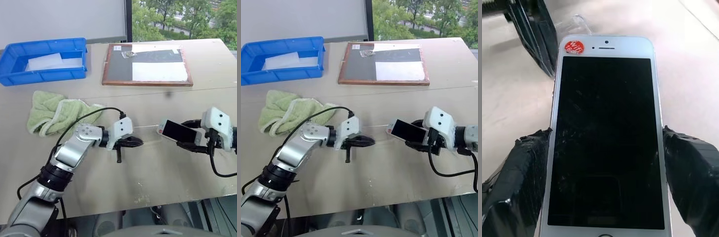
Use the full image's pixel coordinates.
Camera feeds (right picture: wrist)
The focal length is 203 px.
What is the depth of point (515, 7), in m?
0.163
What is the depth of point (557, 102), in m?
0.110
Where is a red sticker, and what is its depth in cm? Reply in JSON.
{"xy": [573, 47], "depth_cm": 12.6}
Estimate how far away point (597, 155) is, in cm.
9.6
